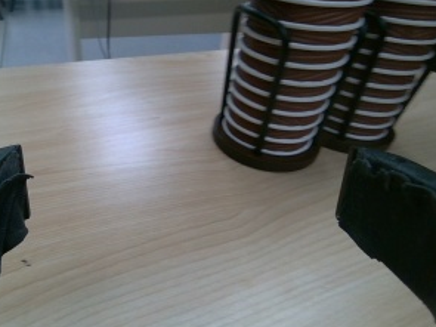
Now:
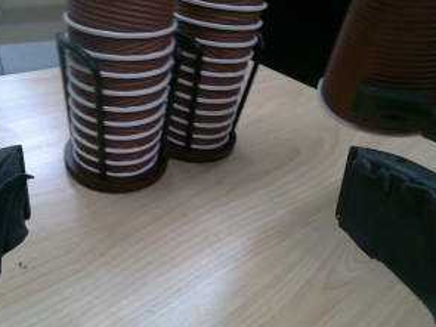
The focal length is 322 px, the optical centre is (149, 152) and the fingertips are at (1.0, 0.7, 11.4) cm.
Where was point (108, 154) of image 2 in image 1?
[269, 130]
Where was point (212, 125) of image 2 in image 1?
[375, 114]
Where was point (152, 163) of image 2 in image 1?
[307, 146]
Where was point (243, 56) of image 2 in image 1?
[432, 38]
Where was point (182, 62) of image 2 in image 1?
[363, 42]
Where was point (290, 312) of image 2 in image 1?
out of view
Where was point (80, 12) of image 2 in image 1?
out of view
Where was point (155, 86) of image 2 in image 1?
[335, 63]
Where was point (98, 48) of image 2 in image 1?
[290, 16]
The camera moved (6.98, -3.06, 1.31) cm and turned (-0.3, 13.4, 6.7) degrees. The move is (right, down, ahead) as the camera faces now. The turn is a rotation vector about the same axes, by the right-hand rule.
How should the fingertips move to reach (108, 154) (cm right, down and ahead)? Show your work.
In image 1: (269, 130)
Lens distortion: small
Without the rotation = (269, 130) rotated by (0.3, -13.4, -6.7) degrees = (186, 121)
Shift in x = 186 − 108 = 78 px
Pixels from centre = 186 − 149 = 37 px
Depth = (focal length × move right − pixels from centre × move ahead) / shift = (322 × 6.98 − 37 × 1.31) / 78 = (2247.56 − 48.47) / 78 = 2199.09 / 78 = 28.2 cm
Right of the camera = (x − centre x) × depth / focal length = (108 − 149) × 28.2 / 322 = -3.6 cm
Down from the camera = (y − centre y) × depth / focal length = (154 − 152) × 28.2 / 322 = 0.2 cm
From the fingertips = (right, down, depth) − fingertips = (-3.6, 0.2, 28.2) − (1.0, 0.7, 11.4) = (-4.6, -0.5, 16.8) cm
Is that point where the fingertips would close? no
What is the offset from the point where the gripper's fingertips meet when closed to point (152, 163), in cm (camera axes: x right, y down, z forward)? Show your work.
In image 1: (307, 146)
Lens distortion: small
Without the rotation = (307, 146) rotated by (0.3, -13.4, -6.7) degrees = (220, 132)
Shift in x = 220 − 152 = 68 px
Pixels from centre = 220 − 149 = 71 px
Depth = (focal length × move right − pixels from centre × move ahead) / shift = (322 × 6.98 − 71 × 1.31) / 68 = (2247.56 − 93.01) / 68 = 2154.55 / 68 = 31.7 cm
Right of the camera = (x − centre x) × depth / focal length = (152 − 149) × 31.7 / 322 = 0.3 cm
Down from the camera = (y − centre y) × depth / focal length = (163 − 152) × 31.7 / 322 = 1.1 cm
From the fingertips = (right, down, depth) − fingertips = (0.3, 1.1, 31.7) − (1.0, 0.7, 11.4) = (-0.7, 0.4, 20.3) cm
Is that point where the fingertips would close? no
